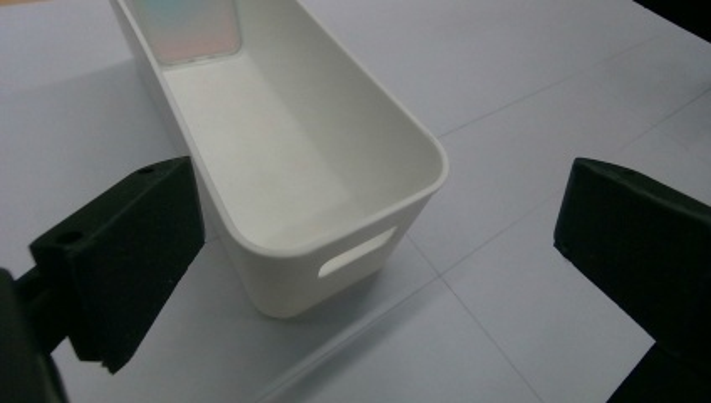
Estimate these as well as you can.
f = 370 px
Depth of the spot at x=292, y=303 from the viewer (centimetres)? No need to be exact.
About 18 cm.

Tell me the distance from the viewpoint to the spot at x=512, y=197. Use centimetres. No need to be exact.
About 28 cm.

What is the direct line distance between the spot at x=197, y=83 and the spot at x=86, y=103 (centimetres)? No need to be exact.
About 8 cm.

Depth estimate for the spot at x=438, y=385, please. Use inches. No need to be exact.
About 8 in.

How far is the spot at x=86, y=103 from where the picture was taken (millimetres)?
About 264 mm.

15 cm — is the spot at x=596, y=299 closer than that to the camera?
No.

